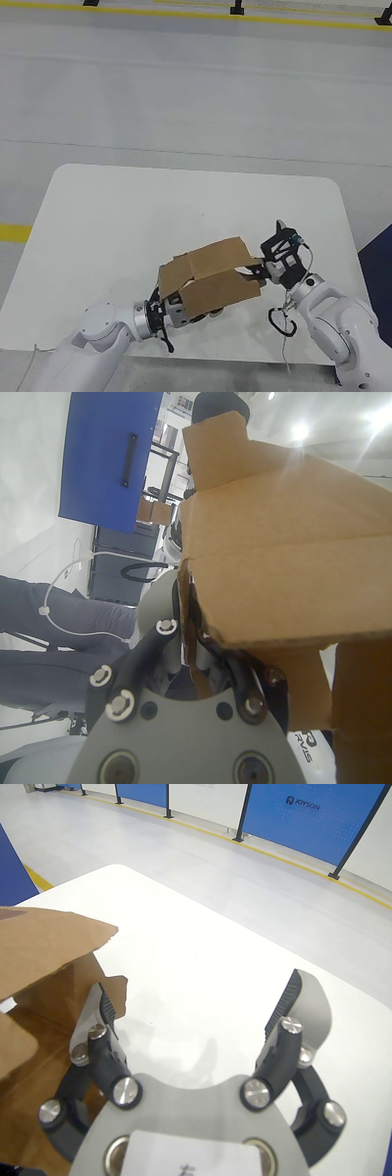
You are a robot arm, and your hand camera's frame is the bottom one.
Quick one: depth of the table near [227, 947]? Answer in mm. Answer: The camera is 465 mm from the table near [227, 947].
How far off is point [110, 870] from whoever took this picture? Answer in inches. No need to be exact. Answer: About 24 in from the camera.
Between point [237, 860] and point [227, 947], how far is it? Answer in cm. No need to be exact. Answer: approx 246 cm
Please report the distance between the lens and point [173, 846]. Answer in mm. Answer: Point [173, 846] sits about 2420 mm away.
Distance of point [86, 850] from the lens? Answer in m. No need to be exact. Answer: The camera is 2.16 m from point [86, 850].
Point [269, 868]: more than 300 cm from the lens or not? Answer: nope
